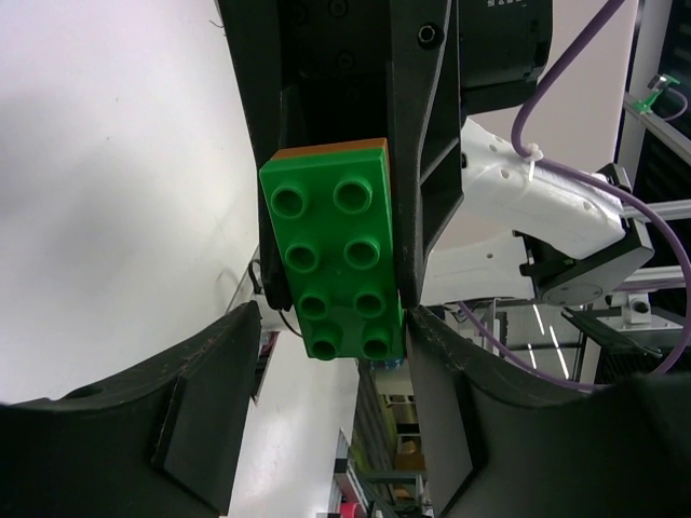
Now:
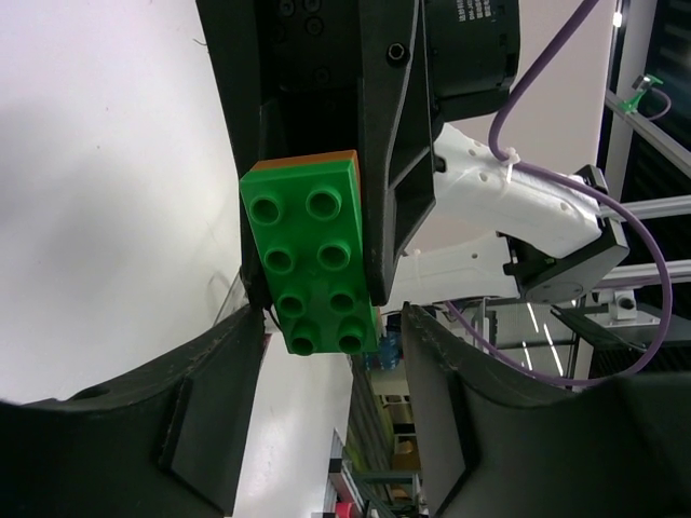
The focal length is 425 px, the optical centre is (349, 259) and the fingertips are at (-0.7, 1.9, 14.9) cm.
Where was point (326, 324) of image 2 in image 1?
[349, 328]
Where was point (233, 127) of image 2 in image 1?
[251, 114]
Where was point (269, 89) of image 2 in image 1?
[289, 74]
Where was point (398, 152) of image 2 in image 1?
[429, 142]
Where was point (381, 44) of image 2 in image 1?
[413, 24]
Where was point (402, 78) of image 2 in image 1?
[435, 61]
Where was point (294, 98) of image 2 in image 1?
[314, 85]
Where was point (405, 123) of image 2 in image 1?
[436, 111]
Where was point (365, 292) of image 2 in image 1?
[394, 293]
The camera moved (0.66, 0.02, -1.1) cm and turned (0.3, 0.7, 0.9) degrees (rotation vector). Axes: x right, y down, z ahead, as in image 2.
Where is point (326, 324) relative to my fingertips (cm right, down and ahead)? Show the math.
Same point in image 1: (349, 328)
Lens distortion: small
With the camera's turn undone = (349, 328) rotated by (-0.3, -0.7, -0.9) degrees = (345, 330)
Shift in x = 345 - 326 = 19 px
Pixels from centre = 345 - 349 = -4 px
Depth = (focal length * move right - pixels from centre * move ahead) / shift = (425 * 0.66 - (-4) * (-1.1)) / 19 = (280.5 - 4.4) / 19 = 276.1 / 19 = 14.5 cm
Right of the camera = (x - centre x) * depth / focal length = (326 - 349) * 14.5 / 425 = -0.8 cm
Down from the camera = (y - centre y) * depth / focal length = (324 - 259) * 14.5 / 425 = 2.2 cm
Offset = (right, down, depth) - fingertips = (-0.8, 2.2, 14.5) - (-0.7, 1.9, 14.9) = (-0.1, 0.3, -0.4) cm
Would the fingertips close on that exact spot? yes
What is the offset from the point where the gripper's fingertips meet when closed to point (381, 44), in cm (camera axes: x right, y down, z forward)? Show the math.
Same point in image 1: (413, 24)
Lens distortion: small
With the camera's turn undone = (413, 24) rotated by (-0.3, -0.7, -0.9) degrees = (404, 26)
Shift in x = 404 - 381 = 23 px
Pixels from centre = 404 - 349 = 55 px
Depth = (focal length * move right - pixels from centre * move ahead) / shift = (425 * 0.66 - 55 * (-1.1)) / 23 = (280.5 - (-60.5)) / 23 = 341 / 23 = 14.8 cm
Right of the camera = (x - centre x) * depth / focal length = (381 - 349) * 14.8 / 425 = 1.1 cm
Down from the camera = (y - centre y) * depth / focal length = (44 - 259) * 14.8 / 425 = -7.5 cm
Offset = (right, down, depth) - fingertips = (1.1, -7.5, 14.8) - (-0.7, 1.9, 14.9) = (1.8, -9.4, -0.1) cm
Would the fingertips close on that exact spot? no
